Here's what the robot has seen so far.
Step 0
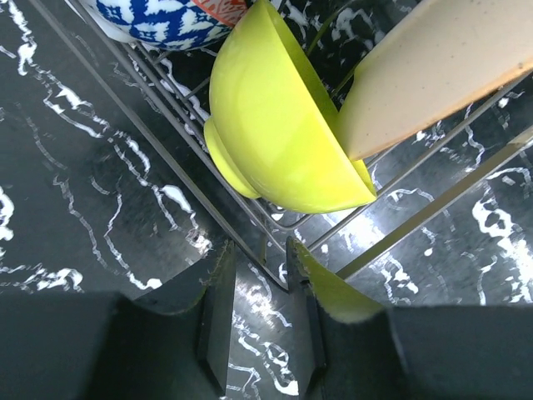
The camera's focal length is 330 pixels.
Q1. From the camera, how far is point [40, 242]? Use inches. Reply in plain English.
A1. The depth is 9.3 inches.

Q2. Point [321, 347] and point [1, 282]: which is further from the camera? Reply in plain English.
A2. The more distant is point [1, 282].

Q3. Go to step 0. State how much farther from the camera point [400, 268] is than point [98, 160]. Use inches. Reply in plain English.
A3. Point [400, 268] is 1.5 inches farther back.

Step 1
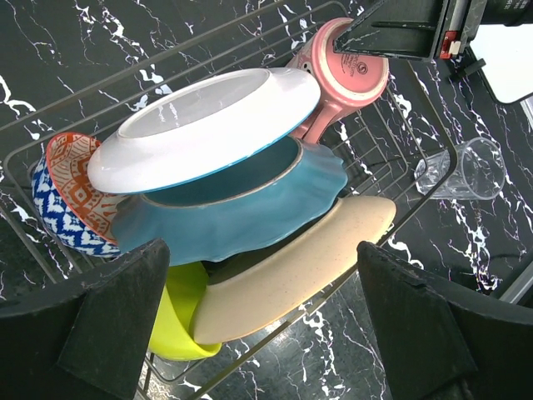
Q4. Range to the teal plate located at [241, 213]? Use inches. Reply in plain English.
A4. That's 8.5 inches.

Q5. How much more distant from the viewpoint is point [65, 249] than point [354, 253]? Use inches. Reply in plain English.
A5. Just about 5.3 inches.

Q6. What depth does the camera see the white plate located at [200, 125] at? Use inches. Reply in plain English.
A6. Looks like 8.3 inches.

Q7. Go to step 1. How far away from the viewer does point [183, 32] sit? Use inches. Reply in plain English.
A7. Point [183, 32] sits about 15.5 inches away.

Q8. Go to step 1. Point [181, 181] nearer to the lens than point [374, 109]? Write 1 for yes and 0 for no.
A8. 1

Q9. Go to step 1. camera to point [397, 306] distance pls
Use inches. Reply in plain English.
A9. 4.1 inches.

